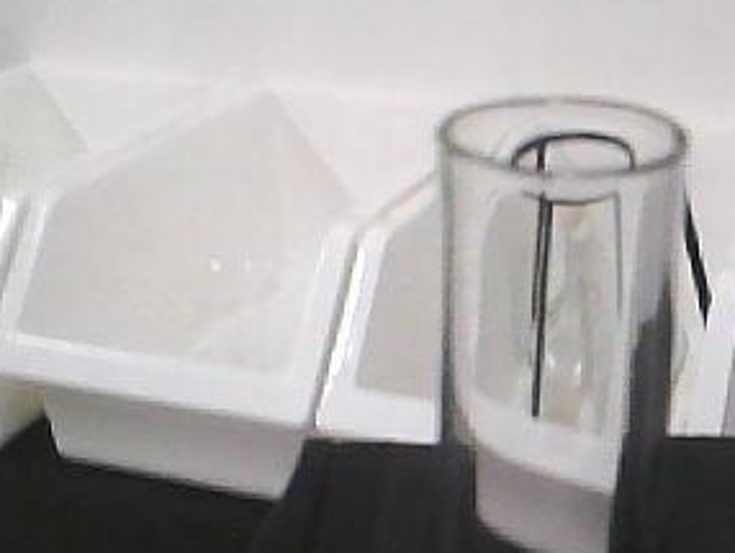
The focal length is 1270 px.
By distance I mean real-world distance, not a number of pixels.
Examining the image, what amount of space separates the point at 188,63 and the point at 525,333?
671 mm

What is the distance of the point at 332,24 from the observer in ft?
2.283

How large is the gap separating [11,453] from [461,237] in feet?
1.758

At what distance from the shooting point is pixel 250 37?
72.3cm

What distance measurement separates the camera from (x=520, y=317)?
10.0cm

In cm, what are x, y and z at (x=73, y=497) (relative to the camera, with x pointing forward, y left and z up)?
(56.9, 12.2, -9.3)

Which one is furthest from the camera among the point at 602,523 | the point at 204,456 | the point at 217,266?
the point at 217,266

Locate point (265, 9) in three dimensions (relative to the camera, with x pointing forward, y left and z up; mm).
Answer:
(710, 56, 149)

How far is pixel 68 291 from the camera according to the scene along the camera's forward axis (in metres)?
0.586

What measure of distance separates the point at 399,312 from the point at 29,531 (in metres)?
0.173

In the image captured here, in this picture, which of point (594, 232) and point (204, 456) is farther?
point (204, 456)

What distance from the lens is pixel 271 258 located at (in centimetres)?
70.8

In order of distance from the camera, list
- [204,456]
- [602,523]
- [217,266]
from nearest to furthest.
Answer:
1. [602,523]
2. [204,456]
3. [217,266]

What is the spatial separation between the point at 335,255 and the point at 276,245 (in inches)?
7.93

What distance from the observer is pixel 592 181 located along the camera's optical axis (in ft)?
0.330

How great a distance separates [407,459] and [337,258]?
399mm

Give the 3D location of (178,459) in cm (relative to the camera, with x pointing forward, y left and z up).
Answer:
(56.2, 7.9, -7.7)

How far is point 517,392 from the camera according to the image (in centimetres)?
9.9

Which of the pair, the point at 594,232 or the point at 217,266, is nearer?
the point at 594,232

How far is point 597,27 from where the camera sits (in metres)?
0.626

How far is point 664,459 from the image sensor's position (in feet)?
0.336

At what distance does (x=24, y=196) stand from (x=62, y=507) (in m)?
0.136
